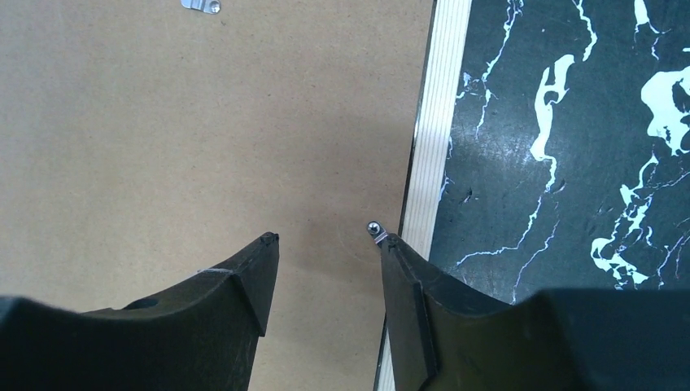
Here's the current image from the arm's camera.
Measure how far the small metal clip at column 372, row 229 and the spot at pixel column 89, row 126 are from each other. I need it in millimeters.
183 millimeters or so.
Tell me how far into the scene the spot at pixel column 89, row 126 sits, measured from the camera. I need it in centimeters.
Depth: 21.3 centimeters.
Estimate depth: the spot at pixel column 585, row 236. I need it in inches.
I'd estimate 7.1 inches.
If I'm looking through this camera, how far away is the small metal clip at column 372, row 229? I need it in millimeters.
191 millimeters or so.
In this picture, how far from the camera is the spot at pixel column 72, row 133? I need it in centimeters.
I'd say 21.6 centimeters.
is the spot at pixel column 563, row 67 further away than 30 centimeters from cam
nope
